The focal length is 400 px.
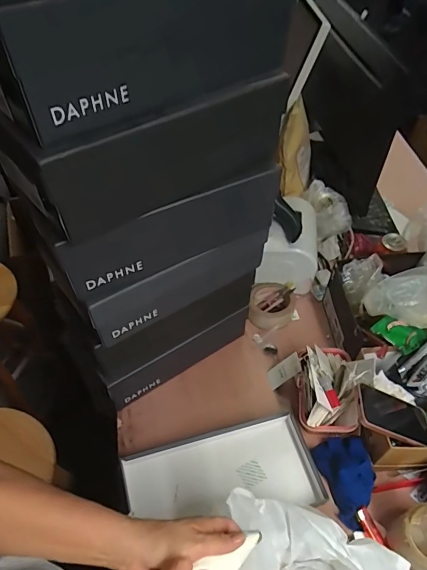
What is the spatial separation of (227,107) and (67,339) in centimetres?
105.2

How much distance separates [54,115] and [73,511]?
0.346 m

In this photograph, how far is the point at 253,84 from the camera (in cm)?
48.0

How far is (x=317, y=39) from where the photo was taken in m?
0.780

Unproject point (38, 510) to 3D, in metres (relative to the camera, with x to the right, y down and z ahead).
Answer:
(-0.161, 0.208, 0.345)

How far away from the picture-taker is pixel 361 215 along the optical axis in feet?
3.343

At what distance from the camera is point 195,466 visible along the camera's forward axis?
0.638m

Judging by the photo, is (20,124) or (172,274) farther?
(172,274)

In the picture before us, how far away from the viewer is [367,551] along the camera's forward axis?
43.7cm

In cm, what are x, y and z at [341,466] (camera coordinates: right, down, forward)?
(20.4, 28.8, 57.7)

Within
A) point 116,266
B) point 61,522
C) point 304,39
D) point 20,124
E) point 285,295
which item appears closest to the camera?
point 61,522

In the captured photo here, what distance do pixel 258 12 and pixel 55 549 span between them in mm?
559

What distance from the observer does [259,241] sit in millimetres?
641

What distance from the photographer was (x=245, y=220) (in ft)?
1.904

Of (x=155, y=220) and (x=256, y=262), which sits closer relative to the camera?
(x=155, y=220)

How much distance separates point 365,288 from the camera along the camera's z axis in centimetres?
73.6

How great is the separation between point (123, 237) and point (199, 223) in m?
0.104

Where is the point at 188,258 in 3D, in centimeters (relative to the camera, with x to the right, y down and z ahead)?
(-3.2, -3.0, 56.9)

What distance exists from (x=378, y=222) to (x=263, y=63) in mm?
687

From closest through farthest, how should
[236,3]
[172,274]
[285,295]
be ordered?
[236,3] → [172,274] → [285,295]

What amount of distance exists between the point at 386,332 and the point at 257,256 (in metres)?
0.260

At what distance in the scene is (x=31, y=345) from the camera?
1.330 m

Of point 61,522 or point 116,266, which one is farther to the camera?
point 116,266
